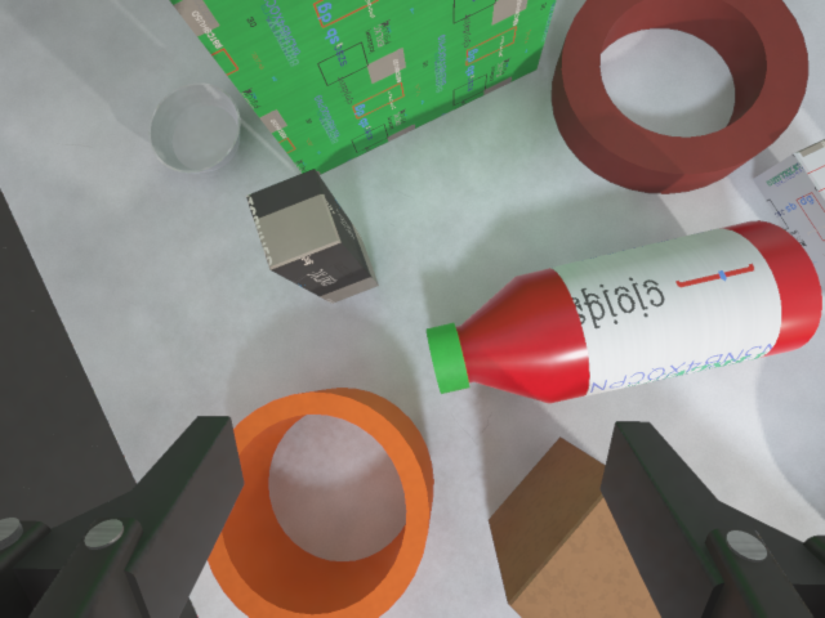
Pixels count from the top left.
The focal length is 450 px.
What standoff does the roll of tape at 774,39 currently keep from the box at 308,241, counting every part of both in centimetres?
12.0

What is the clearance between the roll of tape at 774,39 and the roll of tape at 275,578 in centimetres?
16.0

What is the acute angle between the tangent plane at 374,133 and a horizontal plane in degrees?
90

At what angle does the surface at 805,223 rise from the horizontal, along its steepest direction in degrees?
90

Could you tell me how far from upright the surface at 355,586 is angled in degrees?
0

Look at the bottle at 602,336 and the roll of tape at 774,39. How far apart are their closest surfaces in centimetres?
2.8

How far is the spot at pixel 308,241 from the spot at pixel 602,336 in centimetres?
11.4

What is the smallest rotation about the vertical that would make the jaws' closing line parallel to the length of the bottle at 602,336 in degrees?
13

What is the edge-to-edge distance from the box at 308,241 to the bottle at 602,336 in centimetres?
3.7

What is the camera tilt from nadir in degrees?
9

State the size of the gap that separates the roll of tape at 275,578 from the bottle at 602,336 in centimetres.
2.2

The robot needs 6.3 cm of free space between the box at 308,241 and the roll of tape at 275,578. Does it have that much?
nope

